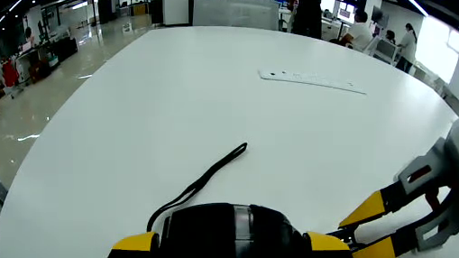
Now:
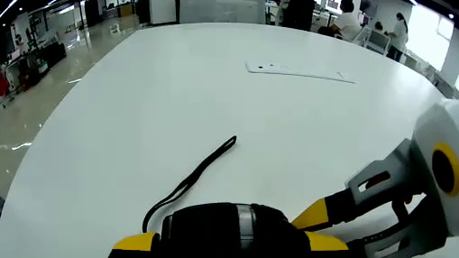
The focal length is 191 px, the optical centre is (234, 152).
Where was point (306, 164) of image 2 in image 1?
[314, 174]
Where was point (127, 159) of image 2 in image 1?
[135, 158]
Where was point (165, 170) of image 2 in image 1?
[173, 172]
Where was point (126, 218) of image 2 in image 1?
[131, 218]
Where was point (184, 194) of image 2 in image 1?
[191, 198]
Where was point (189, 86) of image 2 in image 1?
[201, 89]
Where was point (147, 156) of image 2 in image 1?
[156, 157]
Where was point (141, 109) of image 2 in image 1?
[151, 109]
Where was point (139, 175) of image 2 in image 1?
[147, 176]
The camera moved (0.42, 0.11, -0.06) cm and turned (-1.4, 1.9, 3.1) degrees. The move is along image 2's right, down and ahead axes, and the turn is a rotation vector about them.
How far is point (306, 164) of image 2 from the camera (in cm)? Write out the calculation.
Same point in image 1: (314, 174)
Lens distortion: too large to triangulate
Depth by eye ≈ 22.6 cm
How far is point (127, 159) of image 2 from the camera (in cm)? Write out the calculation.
Same point in image 1: (135, 158)
Lens distortion: too large to triangulate
Depth by eye ≈ 21.9 cm
